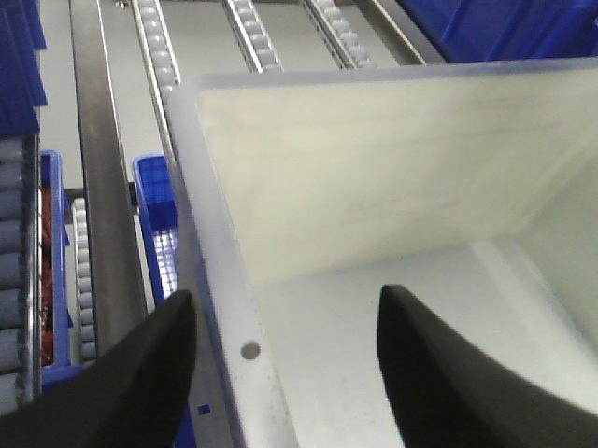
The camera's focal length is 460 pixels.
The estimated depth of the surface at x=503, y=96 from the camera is 0.330m.
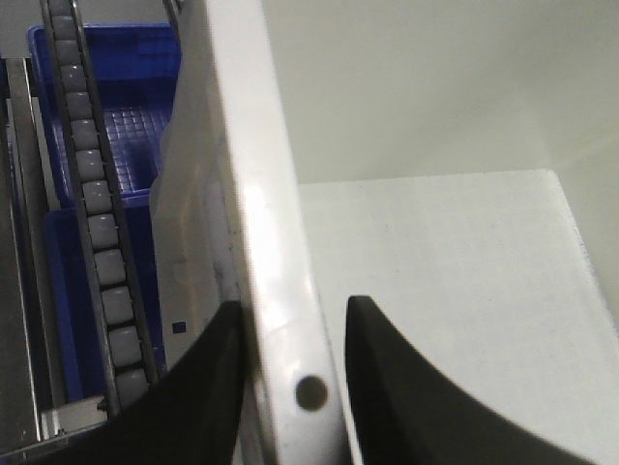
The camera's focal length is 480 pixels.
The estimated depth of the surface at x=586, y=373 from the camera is 0.367m.
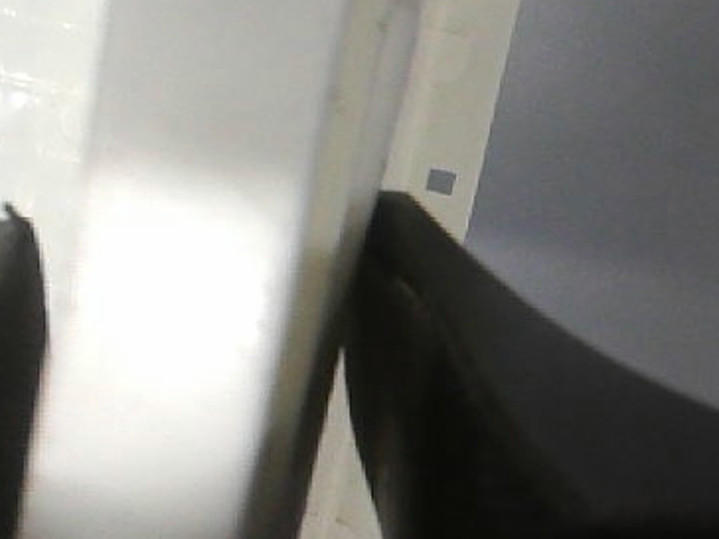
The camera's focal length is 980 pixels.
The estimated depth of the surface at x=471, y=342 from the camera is 0.087m.
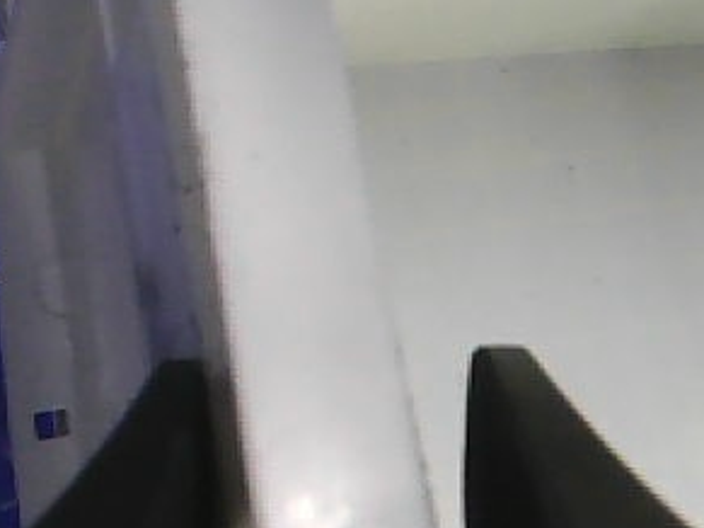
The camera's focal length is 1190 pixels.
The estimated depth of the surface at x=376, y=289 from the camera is 0.105m.
